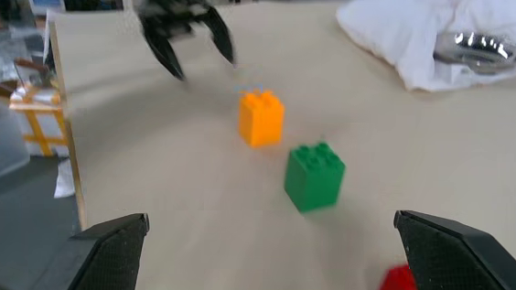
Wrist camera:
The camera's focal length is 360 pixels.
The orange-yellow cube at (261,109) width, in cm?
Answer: Around 4.4 cm.
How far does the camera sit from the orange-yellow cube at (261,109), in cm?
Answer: Around 32.9 cm.
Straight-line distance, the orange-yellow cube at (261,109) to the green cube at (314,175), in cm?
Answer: Around 10.4 cm.
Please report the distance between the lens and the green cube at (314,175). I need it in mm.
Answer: Around 256 mm.
